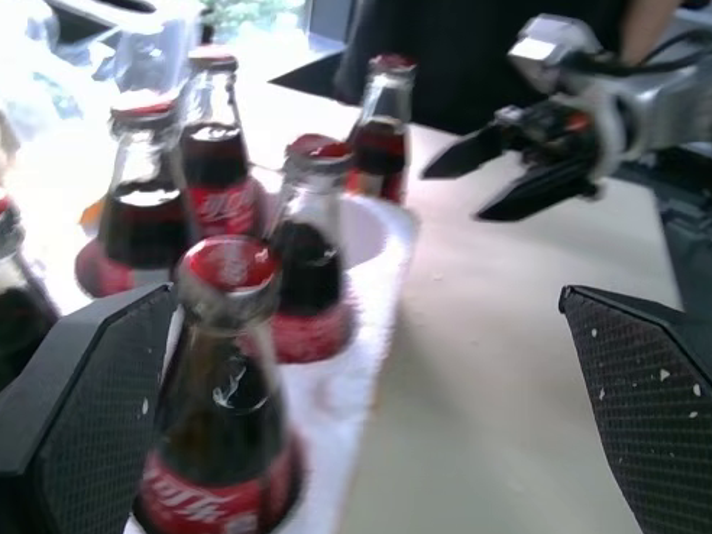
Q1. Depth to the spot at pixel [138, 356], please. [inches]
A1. Approximately 3.2 in.

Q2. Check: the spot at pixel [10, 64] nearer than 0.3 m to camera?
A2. No.

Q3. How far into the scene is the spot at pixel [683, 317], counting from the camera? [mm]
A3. Approximately 81 mm.

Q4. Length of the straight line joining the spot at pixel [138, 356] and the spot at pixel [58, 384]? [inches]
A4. Approximately 0.8 in.

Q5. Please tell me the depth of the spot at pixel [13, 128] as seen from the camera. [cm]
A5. Approximately 45.6 cm.

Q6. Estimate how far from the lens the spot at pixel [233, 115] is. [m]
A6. Approximately 0.320 m.

